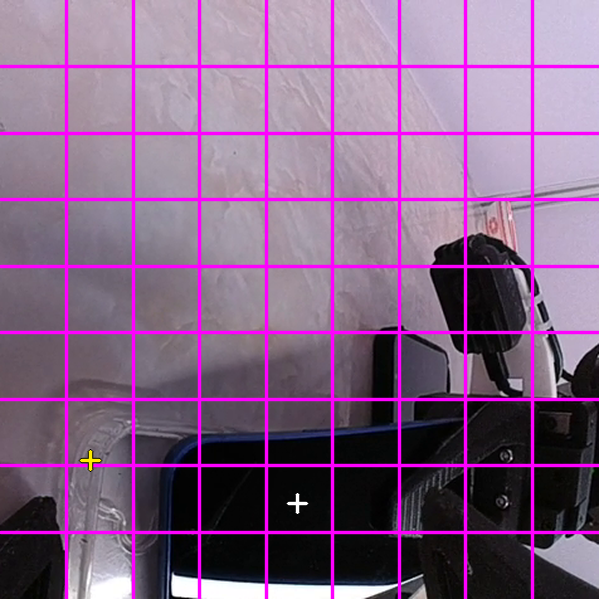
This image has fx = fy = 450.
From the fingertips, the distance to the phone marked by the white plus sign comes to 4.2 centimetres.
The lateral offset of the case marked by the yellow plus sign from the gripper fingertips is 4.0 centimetres to the left.
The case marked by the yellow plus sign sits 10.9 centimetres from the camera.
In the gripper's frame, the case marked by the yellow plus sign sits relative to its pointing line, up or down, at 0.2 centimetres up.
